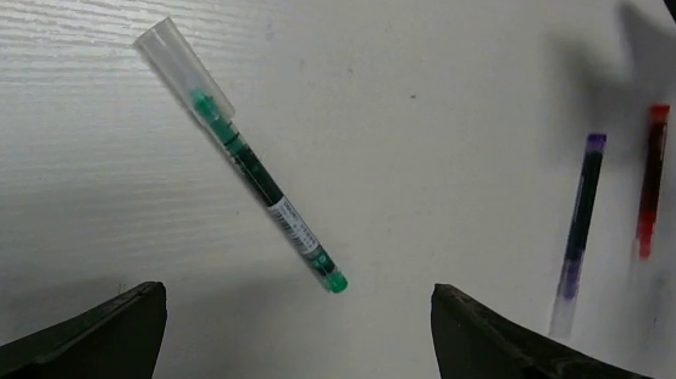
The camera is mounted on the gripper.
1. Check the distance from my fingertips to the red pen at (659,112). Use m. Tell me briefly.
About 0.328 m straight-line.
2. Check the distance from my fingertips to the purple-ended pen at (561,319). Use m. Tell me briefly.
About 0.265 m straight-line.
3. Check the distance from my fingertips to the green marker at (164,45). Use m. Tell me briefly.
About 0.109 m straight-line.
